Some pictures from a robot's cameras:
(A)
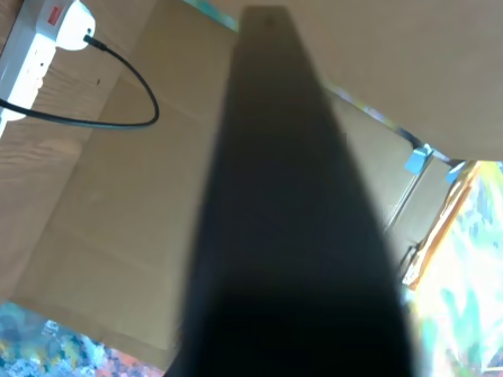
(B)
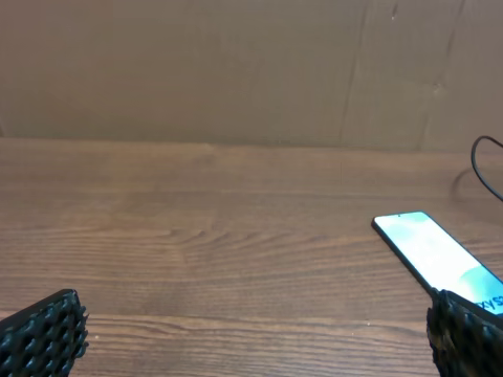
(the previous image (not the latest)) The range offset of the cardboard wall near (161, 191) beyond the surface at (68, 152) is 5.2 inches.
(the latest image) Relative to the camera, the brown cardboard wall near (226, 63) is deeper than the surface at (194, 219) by 4.9 inches.
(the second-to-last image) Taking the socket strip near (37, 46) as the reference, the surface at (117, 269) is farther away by 19.0 inches.
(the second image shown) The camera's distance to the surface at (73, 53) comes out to 21.9 inches.
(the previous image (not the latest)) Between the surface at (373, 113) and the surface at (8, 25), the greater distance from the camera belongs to the surface at (373, 113).
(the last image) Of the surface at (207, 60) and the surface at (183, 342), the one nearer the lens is the surface at (183, 342).
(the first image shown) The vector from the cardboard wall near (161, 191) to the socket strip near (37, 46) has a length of 19.4 inches.
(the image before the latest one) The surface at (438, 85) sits 22.0 inches from the camera.
